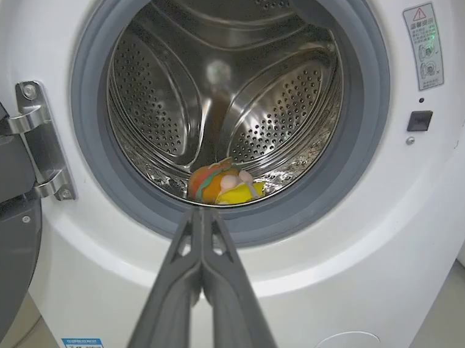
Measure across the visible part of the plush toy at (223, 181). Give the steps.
Real span ≈ 12.5 cm
Edges: (189, 181), (253, 181)
Span in the image = 253 - 189 = 64 px
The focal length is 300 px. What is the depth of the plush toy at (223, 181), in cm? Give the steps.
Depth = focal length * real span / span in the image = 300 * 12.5 / 64 = 58.6 cm
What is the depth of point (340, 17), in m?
0.27
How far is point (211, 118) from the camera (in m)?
0.73
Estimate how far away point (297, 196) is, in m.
0.41
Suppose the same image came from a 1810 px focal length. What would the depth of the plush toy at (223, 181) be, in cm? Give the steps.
Depth = focal length * real span / span in the image = 1810 * 12.5 / 64 = 353.5 cm
